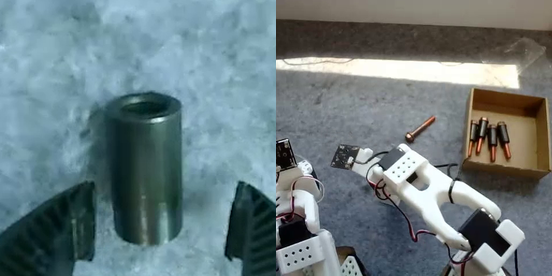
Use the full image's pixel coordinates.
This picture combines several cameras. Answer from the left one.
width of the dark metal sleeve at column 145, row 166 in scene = 0.7 inches
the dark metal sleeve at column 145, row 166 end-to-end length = 1.5 inches
